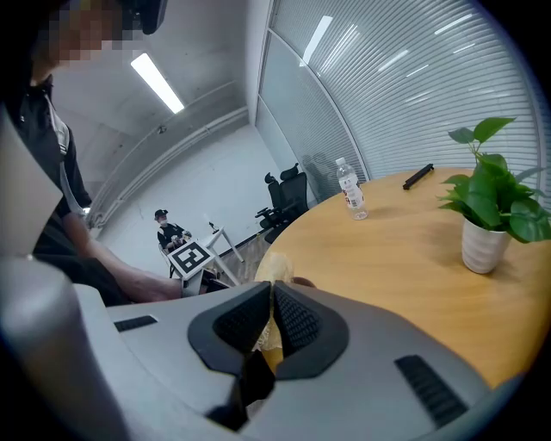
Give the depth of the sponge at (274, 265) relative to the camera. I'd say 0.12 meters.
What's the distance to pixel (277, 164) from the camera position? That's 3.07 meters.
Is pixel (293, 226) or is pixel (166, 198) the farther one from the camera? Pixel (166, 198).
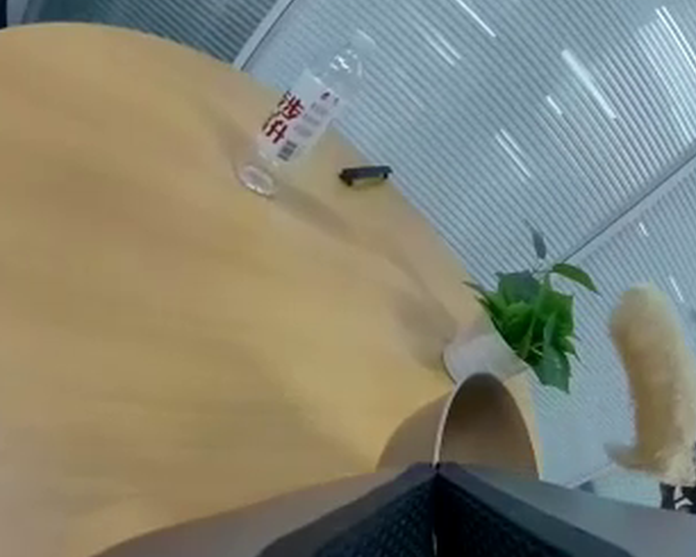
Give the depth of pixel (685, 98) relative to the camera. I'd say 0.63 meters.
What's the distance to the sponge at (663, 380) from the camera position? That's 0.10 meters.
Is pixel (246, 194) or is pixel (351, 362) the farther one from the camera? Pixel (246, 194).
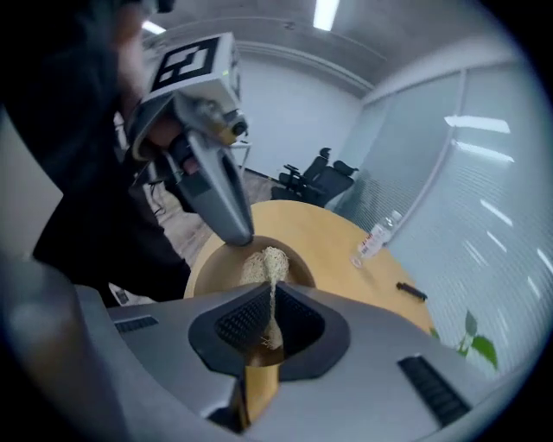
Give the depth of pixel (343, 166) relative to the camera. I'd say 1.52 meters.
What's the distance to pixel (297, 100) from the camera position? That's 2.22 meters.
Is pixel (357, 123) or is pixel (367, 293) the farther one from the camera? Pixel (357, 123).
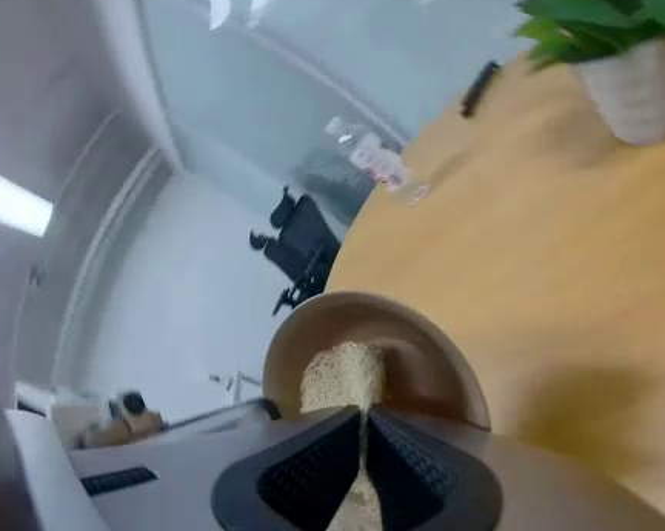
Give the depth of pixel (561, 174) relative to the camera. I'd say 0.17 meters.
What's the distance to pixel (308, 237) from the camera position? That's 1.74 meters.
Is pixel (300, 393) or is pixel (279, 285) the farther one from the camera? Pixel (279, 285).
